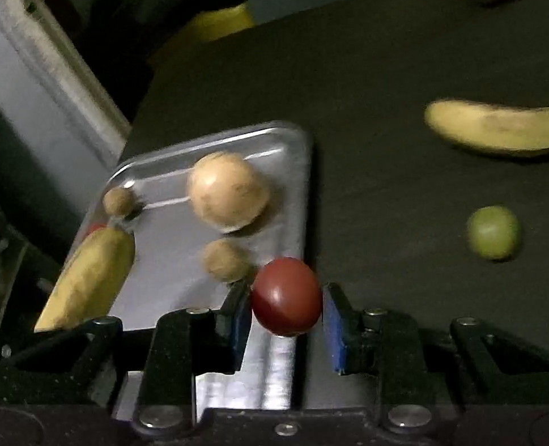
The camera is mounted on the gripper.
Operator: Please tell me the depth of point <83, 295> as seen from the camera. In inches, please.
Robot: About 7.1 in.
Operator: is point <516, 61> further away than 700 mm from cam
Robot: No.
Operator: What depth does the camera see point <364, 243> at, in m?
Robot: About 0.256 m.
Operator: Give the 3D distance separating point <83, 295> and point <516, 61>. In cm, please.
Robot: About 35.5 cm.
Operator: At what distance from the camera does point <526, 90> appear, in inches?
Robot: About 10.7 in.
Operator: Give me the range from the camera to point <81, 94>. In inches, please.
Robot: About 35.3 in.
